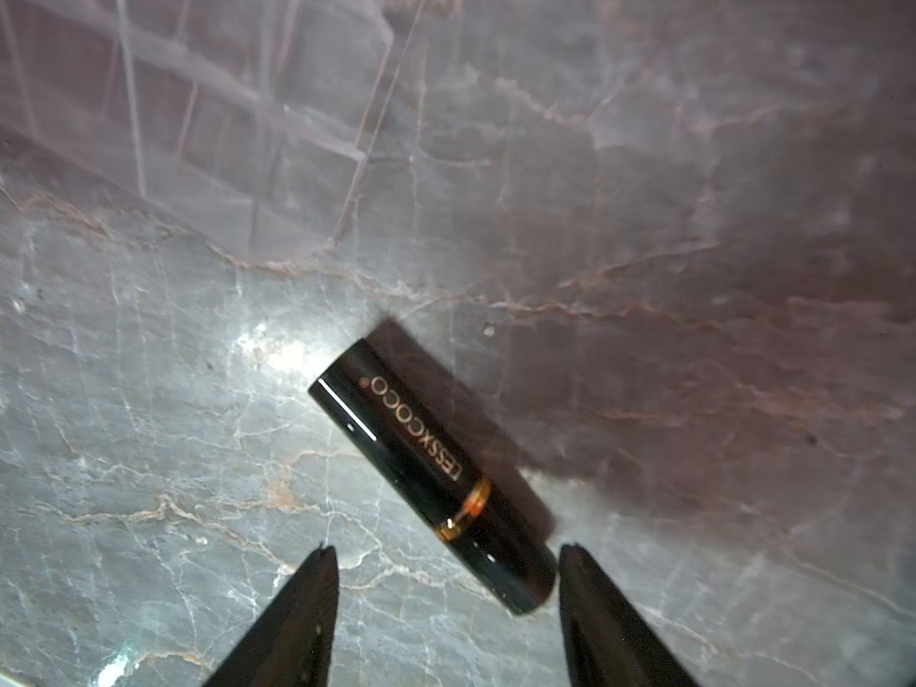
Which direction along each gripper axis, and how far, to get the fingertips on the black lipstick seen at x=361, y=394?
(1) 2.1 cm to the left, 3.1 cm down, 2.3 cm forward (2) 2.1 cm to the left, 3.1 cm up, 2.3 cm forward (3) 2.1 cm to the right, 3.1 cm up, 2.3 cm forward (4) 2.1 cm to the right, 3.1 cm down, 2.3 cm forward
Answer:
2
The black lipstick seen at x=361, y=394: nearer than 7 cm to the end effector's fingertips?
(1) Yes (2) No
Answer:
1
